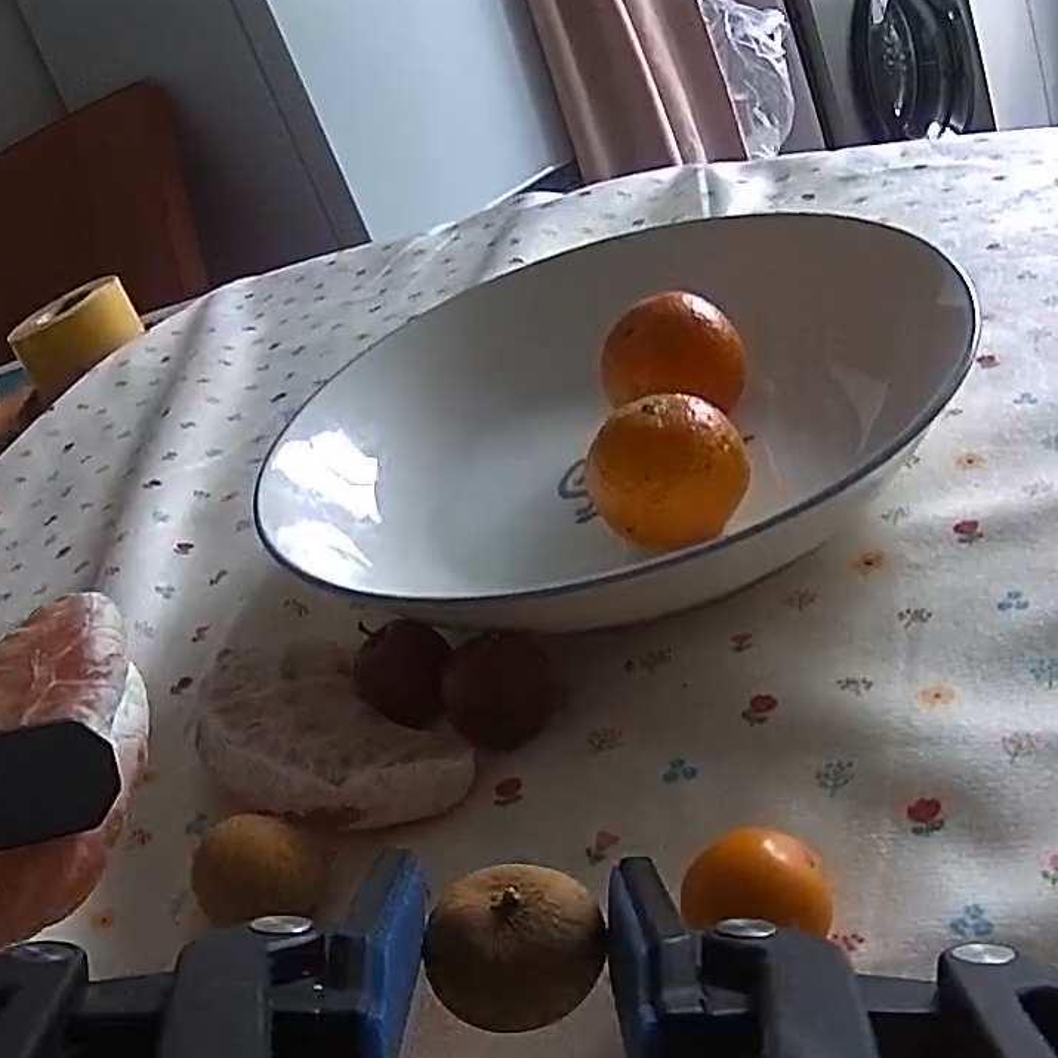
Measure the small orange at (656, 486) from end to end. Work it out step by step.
Physical span ≈ 4.0 cm
Endpoints: (623, 537), (711, 404)
Apparent span = sqrt((711 - 623)^2 + (537 - 404)^2) = 159 px
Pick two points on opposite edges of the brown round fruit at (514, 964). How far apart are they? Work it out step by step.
Physical span ≈ 2.0 cm
Endpoints: (514, 864), (514, 1030)
Apparent span = 1030 - 864 = 166 px
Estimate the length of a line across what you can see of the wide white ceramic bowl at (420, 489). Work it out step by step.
Physical span ≈ 19.1 cm
Endpoints: (266, 544), (975, 318)
Apparent span = sqrt((975 - 266)^2 + (544 - 318)^2) = 744 px
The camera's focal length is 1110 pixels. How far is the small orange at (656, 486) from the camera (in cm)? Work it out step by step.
Distance from the camera = focal length * physical span / apparent span = 1110 * 4.0 / 159 = 27.9 cm
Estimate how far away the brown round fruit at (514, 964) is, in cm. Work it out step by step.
Distance from the camera = focal length * physical span / apparent span = 1110 * 2.0 / 166 = 13.4 cm
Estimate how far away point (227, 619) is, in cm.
33.8
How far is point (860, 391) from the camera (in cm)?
29.2
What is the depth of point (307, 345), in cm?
52.6
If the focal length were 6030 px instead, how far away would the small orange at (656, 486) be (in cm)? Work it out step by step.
Distance from the camera = focal length * physical span / apparent span = 6030 * 4.0 / 159 = 151.7 cm
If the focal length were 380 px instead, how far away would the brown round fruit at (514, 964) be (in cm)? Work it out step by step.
Distance from the camera = focal length * physical span / apparent span = 380 * 2.0 / 166 = 4.6 cm
